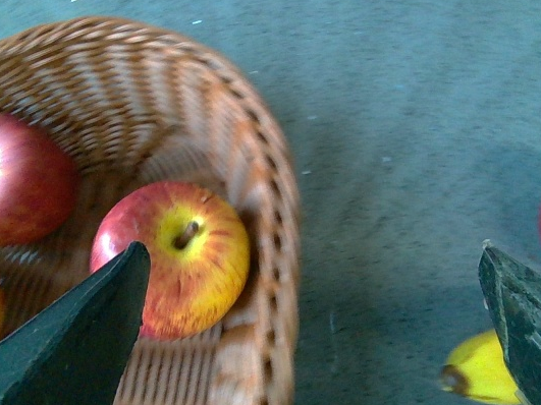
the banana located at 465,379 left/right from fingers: right 83 millimeters
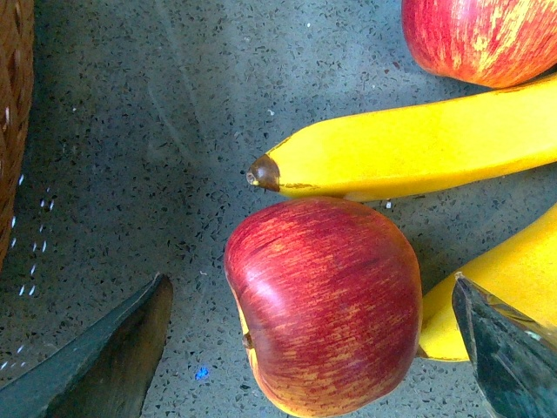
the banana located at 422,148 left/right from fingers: right 51 millimeters
